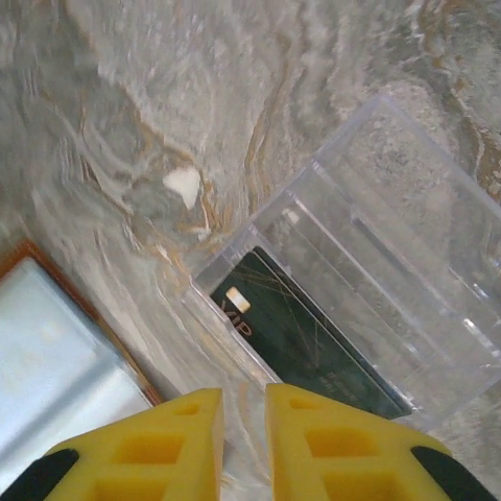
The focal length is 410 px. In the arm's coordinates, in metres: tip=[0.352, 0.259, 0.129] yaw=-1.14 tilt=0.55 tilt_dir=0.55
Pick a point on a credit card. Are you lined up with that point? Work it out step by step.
Credit card: at (293, 336)
Where the gripper would land: (259, 350)
Gap right in the image ≈ 0.015 m
Gap up in the image ≈ 0.008 m
Image right, in the arm's axes = (cos(yaw), sin(yaw)) = (cos(-1.14), sin(-1.14)) = (0.418, -0.909)
Image up, in the arm's axes = (-sin(yaw), cos(yaw)) = (0.909, 0.418)
Move = gap right × image right + gap up × image up = 0.015 × (0.418, -0.909) + 0.008 × (0.909, 0.418) = (0.014, -0.010) m
New position = tip + move = (0.352, 0.259) + (0.014, -0.010) = (0.366, 0.249) m
Distance to move = √(0.014² + (-0.010)²) = 0.017 m
Lined up (within 0.02 m)? 0.017 < 0.02, so yes
